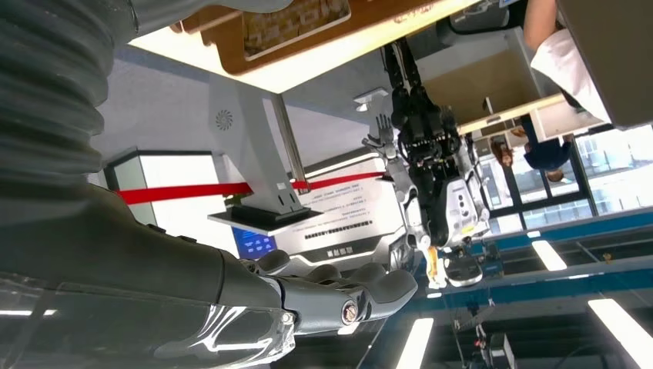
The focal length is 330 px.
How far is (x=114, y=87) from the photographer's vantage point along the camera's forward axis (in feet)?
6.610

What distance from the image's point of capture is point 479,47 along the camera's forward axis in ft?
8.877

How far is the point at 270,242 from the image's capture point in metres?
8.551
